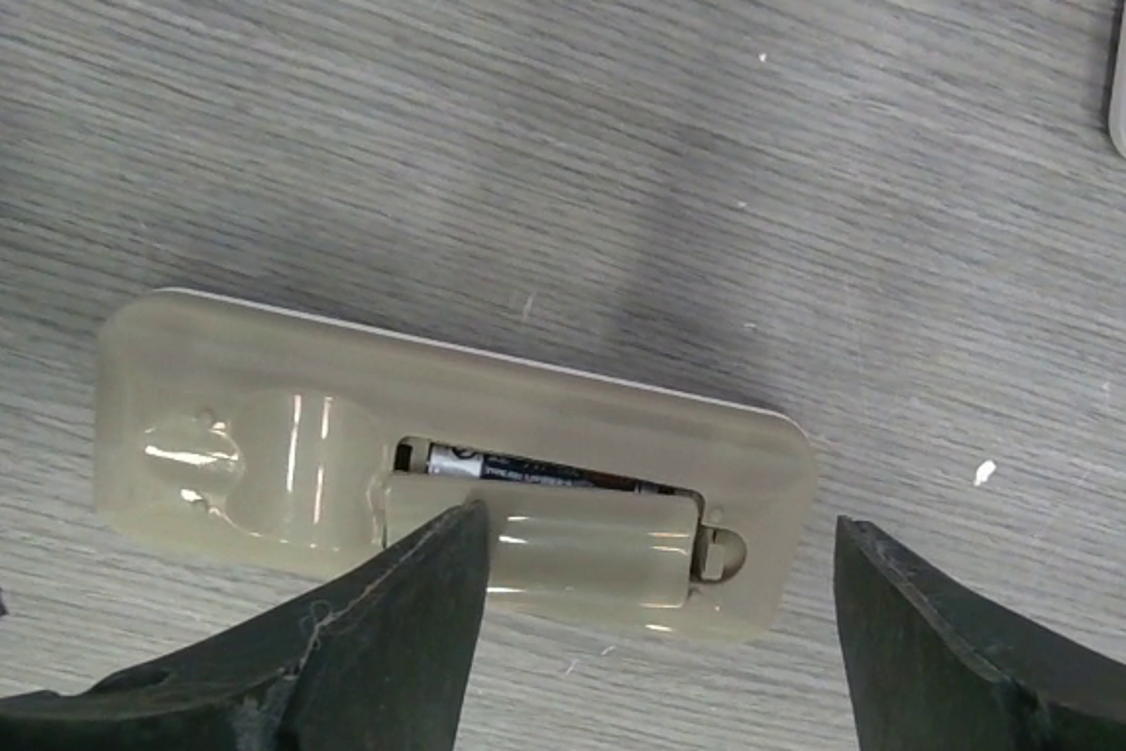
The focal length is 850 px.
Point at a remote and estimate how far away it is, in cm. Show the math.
Location: (232, 439)
Endpoints: (94, 402), (795, 548)
Apparent size = √((795 - 94)² + (548 - 402)²) = 716 px
Actual size ≈ 12.9 cm
Distance = focal length × actual size / apparent size = 850 × 12.9 / 716 = 15.3 cm
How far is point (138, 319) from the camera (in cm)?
14.5
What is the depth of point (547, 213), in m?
0.159
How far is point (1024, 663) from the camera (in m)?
0.083
